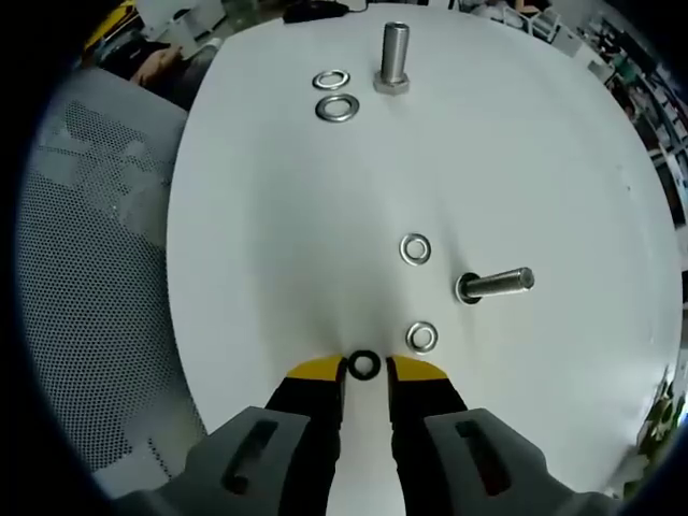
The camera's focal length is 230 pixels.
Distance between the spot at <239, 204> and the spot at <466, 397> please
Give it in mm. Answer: 203 millimeters.
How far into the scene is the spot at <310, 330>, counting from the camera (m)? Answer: 0.127 meters.
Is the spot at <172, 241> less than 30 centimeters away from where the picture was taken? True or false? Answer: True.
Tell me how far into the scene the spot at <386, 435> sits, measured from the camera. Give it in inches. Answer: 4.4 inches.
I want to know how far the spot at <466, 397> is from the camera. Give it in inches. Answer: 4.5 inches.
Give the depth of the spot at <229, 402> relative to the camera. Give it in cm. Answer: 11.8 centimeters.
